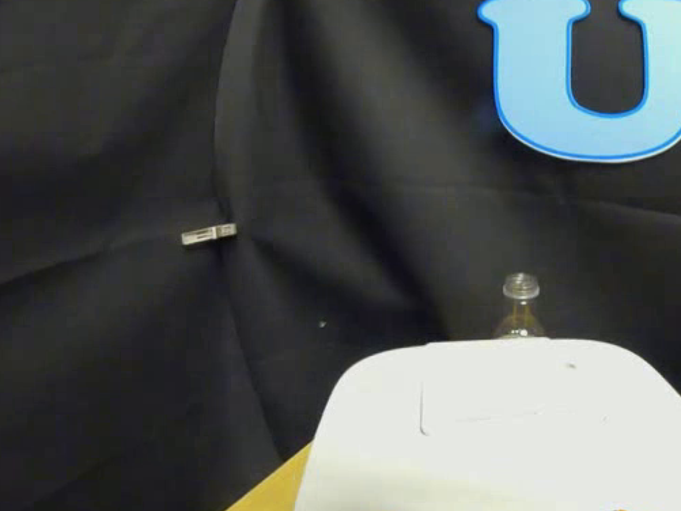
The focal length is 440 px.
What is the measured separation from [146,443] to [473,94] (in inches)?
33.48

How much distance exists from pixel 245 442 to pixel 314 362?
26.3 centimetres

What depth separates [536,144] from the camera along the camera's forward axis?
0.522 m

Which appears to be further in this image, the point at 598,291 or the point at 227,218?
the point at 227,218

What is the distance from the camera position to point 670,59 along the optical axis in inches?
15.36

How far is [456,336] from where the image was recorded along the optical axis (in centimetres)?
65.8

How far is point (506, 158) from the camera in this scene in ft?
1.814

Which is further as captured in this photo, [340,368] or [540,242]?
[340,368]

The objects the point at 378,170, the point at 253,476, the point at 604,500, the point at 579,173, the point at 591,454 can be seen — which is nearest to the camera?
the point at 604,500

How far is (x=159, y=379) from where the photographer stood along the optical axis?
2.394ft

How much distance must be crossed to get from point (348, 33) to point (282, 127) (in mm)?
216

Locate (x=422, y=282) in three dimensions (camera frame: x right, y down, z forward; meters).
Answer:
(0.127, 0.047, 0.670)

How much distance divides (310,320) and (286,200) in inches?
10.17

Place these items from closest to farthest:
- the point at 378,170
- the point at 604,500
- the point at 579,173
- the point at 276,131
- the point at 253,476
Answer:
the point at 604,500
the point at 579,173
the point at 378,170
the point at 276,131
the point at 253,476

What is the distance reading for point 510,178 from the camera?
555mm

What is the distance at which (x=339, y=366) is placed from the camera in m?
0.836

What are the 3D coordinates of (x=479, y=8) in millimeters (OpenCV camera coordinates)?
(154, -415, 519)

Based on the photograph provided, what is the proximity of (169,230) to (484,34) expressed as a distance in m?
0.609

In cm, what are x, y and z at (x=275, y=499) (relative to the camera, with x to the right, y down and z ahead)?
(-8.8, 27.1, 38.2)

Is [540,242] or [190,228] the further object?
[190,228]

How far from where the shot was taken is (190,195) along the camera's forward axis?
2.520ft

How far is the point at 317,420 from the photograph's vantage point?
86.5cm

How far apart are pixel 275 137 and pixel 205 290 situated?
0.331 metres
